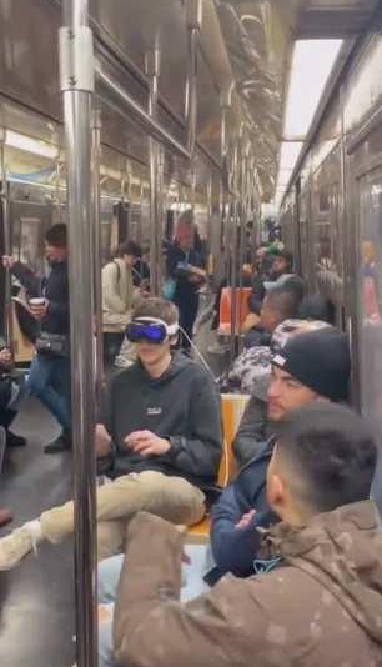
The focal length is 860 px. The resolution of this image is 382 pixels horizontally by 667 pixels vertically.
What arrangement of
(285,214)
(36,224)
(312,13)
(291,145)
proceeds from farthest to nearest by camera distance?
(285,214) → (291,145) → (36,224) → (312,13)

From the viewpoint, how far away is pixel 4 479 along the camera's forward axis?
520 cm

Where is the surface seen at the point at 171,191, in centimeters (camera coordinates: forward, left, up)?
(788, 18, 128)

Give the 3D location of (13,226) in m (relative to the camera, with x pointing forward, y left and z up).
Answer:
(6.10, 1.25, 0.75)

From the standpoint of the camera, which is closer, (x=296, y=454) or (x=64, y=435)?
(x=296, y=454)

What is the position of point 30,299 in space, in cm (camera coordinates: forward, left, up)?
(658, 122, 26)

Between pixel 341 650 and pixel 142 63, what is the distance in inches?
129

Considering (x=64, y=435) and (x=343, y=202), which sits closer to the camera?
(x=343, y=202)

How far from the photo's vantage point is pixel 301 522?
153 cm

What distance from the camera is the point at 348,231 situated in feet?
10.7

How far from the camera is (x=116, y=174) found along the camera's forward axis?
6.58 m

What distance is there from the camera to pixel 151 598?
149cm

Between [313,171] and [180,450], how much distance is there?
392 centimetres

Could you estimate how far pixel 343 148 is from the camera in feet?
11.3

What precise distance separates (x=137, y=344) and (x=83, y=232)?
1653 mm

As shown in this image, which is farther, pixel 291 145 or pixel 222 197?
pixel 291 145

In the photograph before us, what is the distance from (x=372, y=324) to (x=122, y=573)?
55.0 inches

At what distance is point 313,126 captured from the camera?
6.17 metres

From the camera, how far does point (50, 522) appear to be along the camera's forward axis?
102 inches

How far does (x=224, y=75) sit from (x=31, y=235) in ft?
6.73

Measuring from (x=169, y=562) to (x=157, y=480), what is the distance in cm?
114

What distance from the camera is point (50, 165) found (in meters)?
6.23

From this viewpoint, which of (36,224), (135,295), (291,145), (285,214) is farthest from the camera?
(285,214)
